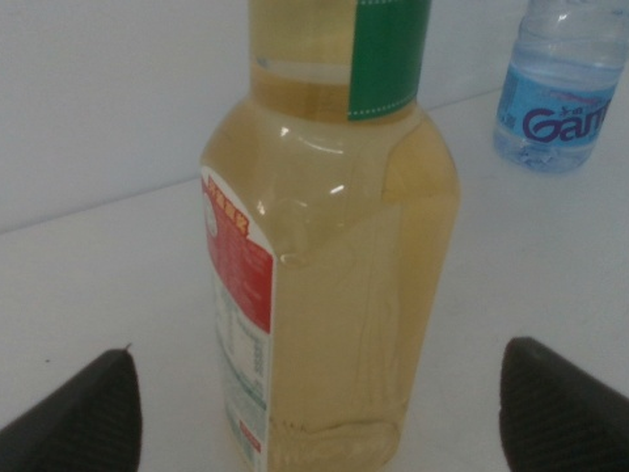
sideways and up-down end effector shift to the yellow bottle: right: 0.7 cm; up: 1.9 cm
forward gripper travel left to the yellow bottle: 8.6 cm
